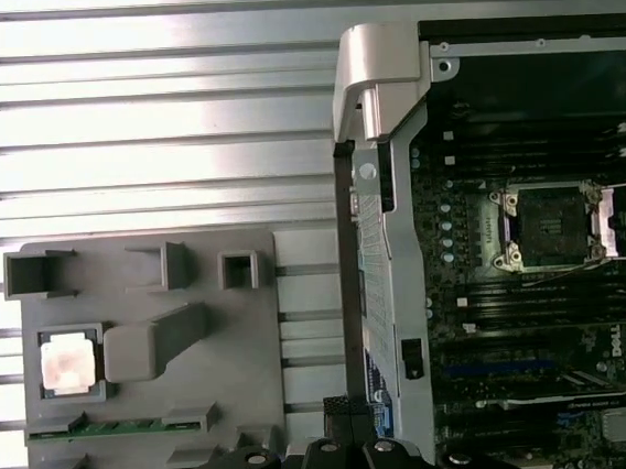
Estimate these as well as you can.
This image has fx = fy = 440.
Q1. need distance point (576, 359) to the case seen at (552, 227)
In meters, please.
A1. 0.114 m

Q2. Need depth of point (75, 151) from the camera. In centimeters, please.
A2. 38.9 cm

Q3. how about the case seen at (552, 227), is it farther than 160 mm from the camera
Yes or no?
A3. yes

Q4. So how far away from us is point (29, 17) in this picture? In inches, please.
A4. 15.6 in

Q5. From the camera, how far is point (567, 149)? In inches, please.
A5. 14.4 in

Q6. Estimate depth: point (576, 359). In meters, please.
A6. 0.359 m

